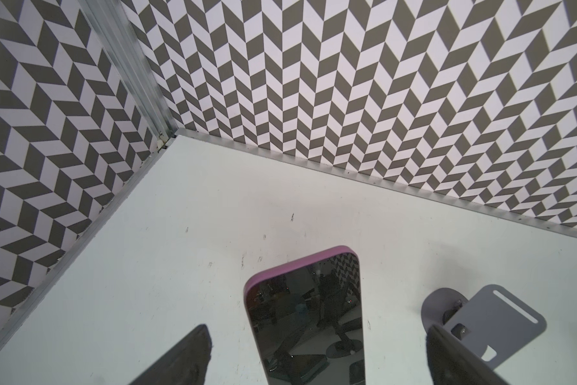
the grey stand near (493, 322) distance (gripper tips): 23.6 cm
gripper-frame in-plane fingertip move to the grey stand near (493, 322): 19.0 cm right, 11.1 cm down
